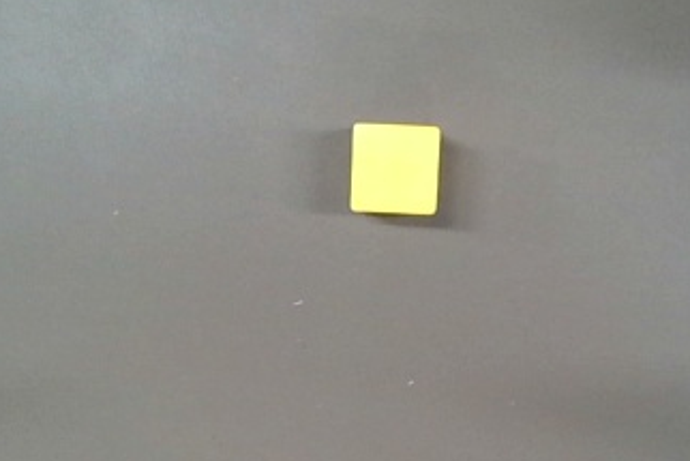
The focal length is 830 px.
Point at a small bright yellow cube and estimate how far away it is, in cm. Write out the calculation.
Position in the image: (397, 157)
Edges: (393, 212), (397, 124)
Span in the image = √((397 - 393)² + (212 - 124)²) = 88 px
Real span ≈ 4.9 cm
Distance = focal length × real span / span in the image = 830 × 4.9 / 88 = 46.2 cm
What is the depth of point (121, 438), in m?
0.552
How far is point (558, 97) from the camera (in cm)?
50.4
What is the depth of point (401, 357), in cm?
53.5
